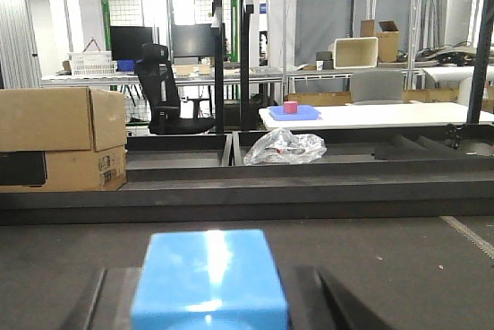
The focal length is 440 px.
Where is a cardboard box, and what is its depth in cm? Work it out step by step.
Position in the image: (12, 140)
Edge pixels: (23, 90), (23, 191)
Apparent size = 191 − 90 = 101 px
True size ≈ 21.6 cm
Distance from the camera = focal length × true size / apparent size = 440 × 21.6 / 101 = 94.1 cm
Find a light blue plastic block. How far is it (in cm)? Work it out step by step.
Position in the image: (210, 305)
Edge pixels: (132, 319), (286, 319)
Apparent size = 286 − 132 = 154 px
True size ≈ 2.7 cm
Distance from the camera = focal length × true size / apparent size = 440 × 2.7 / 154 = 7.7 cm
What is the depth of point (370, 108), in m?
2.31
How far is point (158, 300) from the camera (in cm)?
8.1
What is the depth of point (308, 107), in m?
2.31
